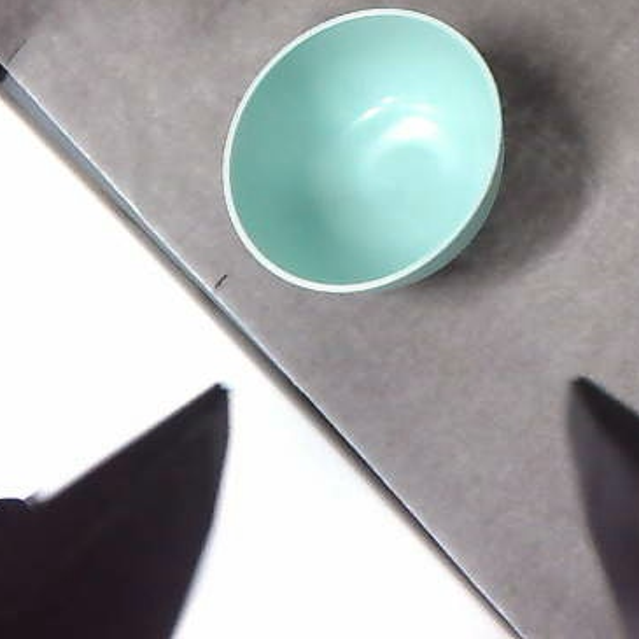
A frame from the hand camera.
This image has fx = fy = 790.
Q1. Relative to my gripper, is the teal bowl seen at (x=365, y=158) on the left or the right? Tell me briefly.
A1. Should be left.

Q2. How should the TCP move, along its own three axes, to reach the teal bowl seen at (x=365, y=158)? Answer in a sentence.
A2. The gripper should go 0.6 in left, 1.4 in down and 9.9 in forward.

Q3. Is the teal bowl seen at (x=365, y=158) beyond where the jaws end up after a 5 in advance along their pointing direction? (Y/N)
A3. Y.

